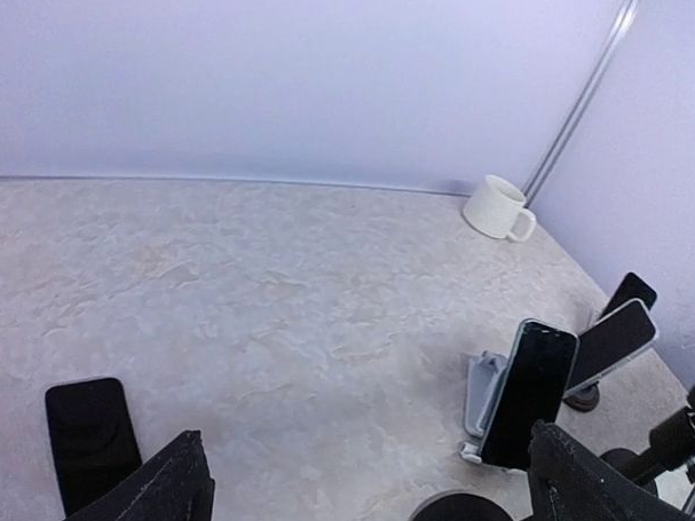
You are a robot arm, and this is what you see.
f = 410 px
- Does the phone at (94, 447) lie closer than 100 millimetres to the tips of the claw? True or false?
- False
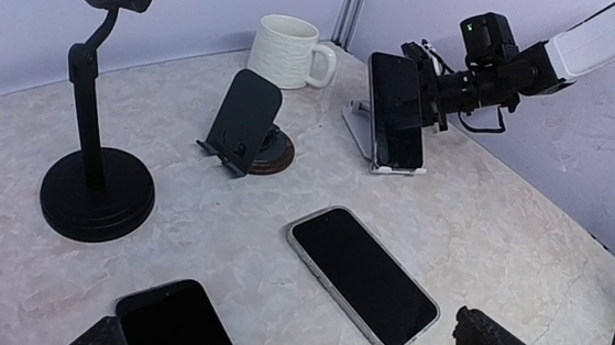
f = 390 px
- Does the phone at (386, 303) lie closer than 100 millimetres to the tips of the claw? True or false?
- False
